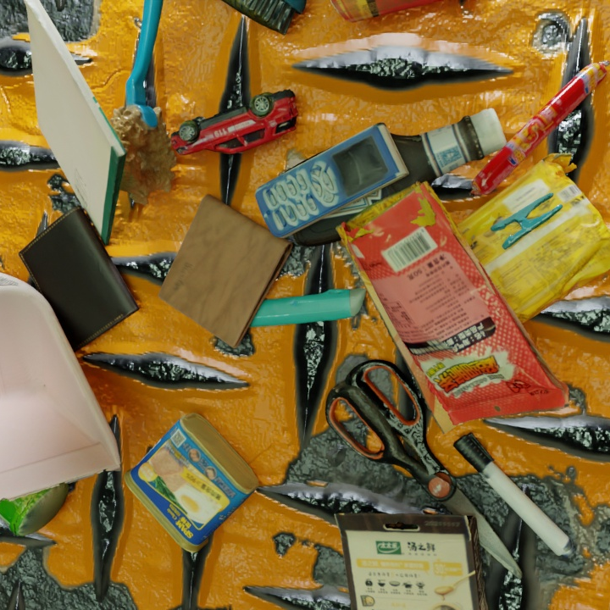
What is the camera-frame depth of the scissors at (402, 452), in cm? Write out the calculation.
Opposite edges: (333, 387), (520, 575)
Physical size across the view: about 23.2 cm
Size in the image = sqrt((520 - 333)^2 + (575 - 387)^2) = 265 px
Focal length: about 780 px
Distance = focal length * physical size / size in the image = 780 * 23.2 / 265 = 68.3 cm
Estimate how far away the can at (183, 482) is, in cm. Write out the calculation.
Opposite edges: (155, 517), (230, 444)
Physical size across the view: about 10.0 cm
Size in the image = sqrt((230 - 155)^2 + (517 - 444)^2) = 105 px
Distance = focal length * physical size / size in the image = 780 * 10.0 / 105 = 74.3 cm
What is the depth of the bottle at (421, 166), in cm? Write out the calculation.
Opposite edges: (290, 237), (499, 118)
Physical size across the view: about 20.7 cm
Size in the image = sqrt((499 - 290)^2 + (237 - 118)^2) = 241 px
Distance = focal length * physical size / size in the image = 780 * 20.7 / 241 = 67.0 cm
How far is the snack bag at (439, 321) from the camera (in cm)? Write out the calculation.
Opposite edges: (387, 199), (508, 415)
Physical size across the view: about 20.1 cm
Size in the image = sqrt((508 - 387)^2 + (415 - 199)^2) = 248 px
Distance = focal length * physical size / size in the image = 780 * 20.1 / 248 = 63.2 cm
